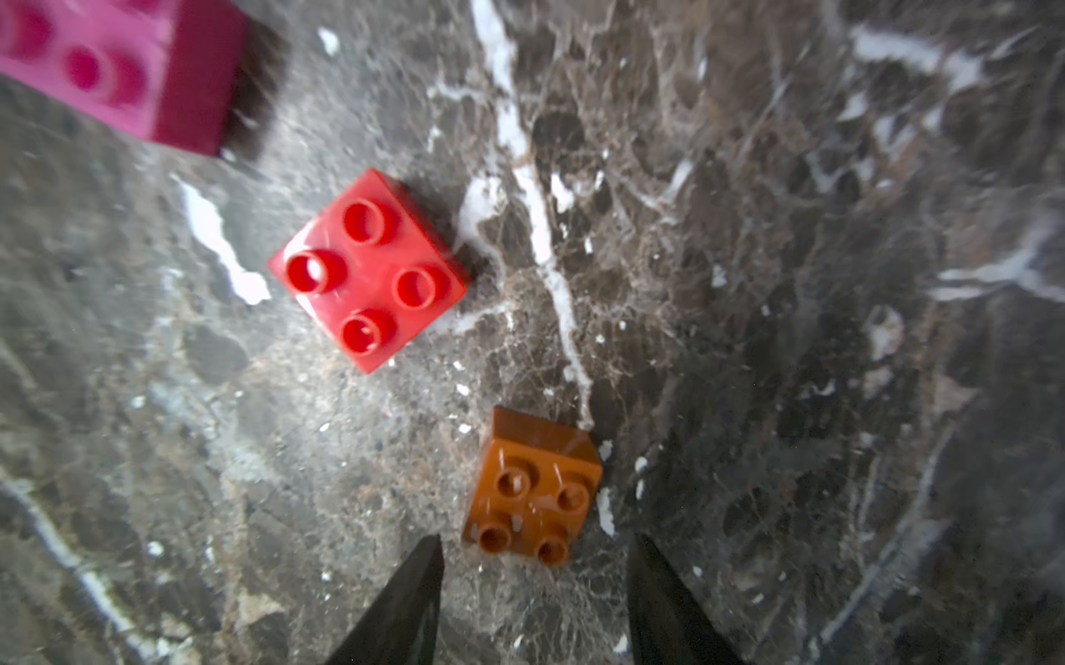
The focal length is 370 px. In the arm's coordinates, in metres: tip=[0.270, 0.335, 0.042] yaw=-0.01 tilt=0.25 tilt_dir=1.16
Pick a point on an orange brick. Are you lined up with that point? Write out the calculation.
Orange brick: pixel (541, 469)
Spot straight below the gripper: (527, 537)
Error right in the picture ≈ 0.004 m
Error up in the picture ≈ 0.018 m
Picture right, in the arm's axes = (cos(yaw), sin(yaw)) = (cos(-0.01), sin(-0.01)) = (1.000, -0.010)
Picture up, in the arm's axes = (-sin(yaw), cos(yaw)) = (0.010, 1.000)
Move = error right × picture right + error up × picture up = 0.004 × (1.000, -0.010) + 0.018 × (0.010, 1.000) = (0.004, 0.018) m
New position = tip + move = (0.270, 0.335) + (0.004, 0.018) = (0.274, 0.353) m
Length of the move = √(0.004² + 0.018²) = 0.018 m
Lined up (within 0.02 m)? 0.018 < 0.02, so yes
